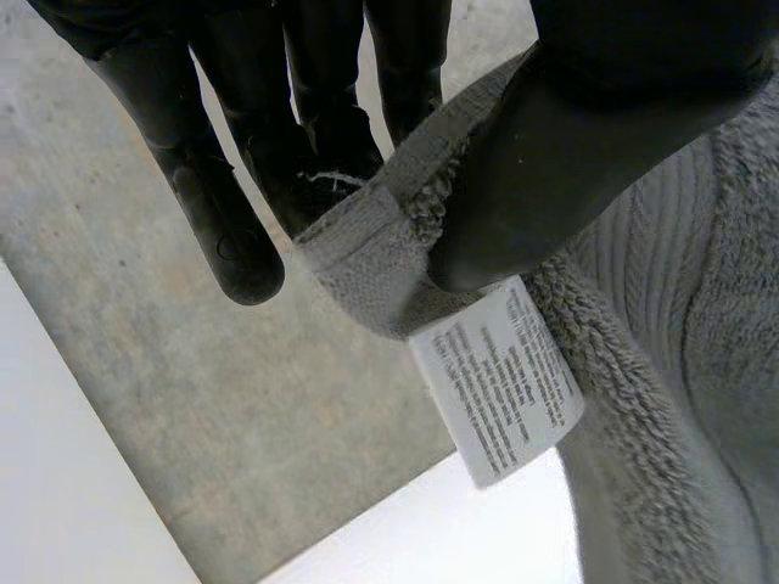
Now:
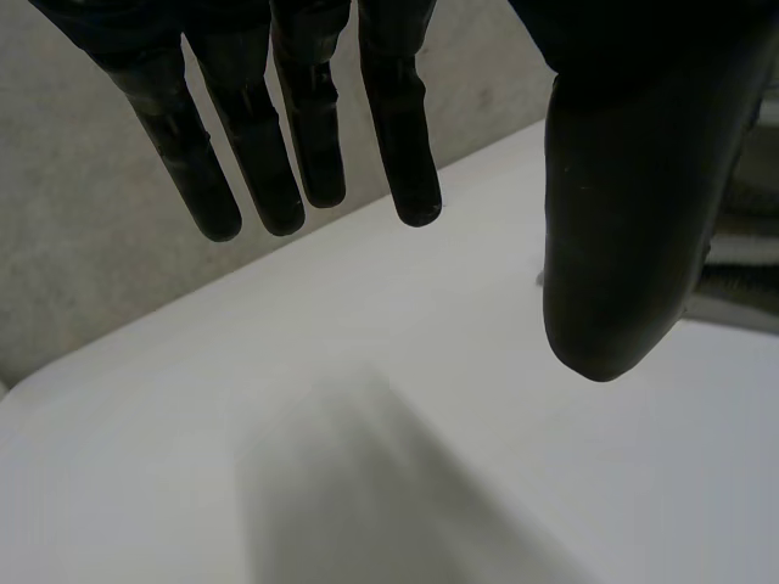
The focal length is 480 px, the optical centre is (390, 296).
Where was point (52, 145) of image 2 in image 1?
[265, 384]
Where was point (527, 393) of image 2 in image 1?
out of view
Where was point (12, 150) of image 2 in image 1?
[236, 392]
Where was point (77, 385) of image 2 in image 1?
out of view
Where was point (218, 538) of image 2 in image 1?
out of view
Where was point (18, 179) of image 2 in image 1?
[239, 416]
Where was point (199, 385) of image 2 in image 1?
out of view
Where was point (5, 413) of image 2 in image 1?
out of view
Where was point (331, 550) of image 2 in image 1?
out of view
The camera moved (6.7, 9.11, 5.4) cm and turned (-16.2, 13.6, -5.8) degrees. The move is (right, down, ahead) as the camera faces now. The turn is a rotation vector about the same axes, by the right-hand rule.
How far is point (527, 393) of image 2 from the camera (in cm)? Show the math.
Same point in image 1: out of view, so can't triangulate
Depth ≈ 28.1 cm
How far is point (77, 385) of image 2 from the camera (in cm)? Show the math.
Same point in image 1: out of view, so can't triangulate
Depth ≈ 49.3 cm
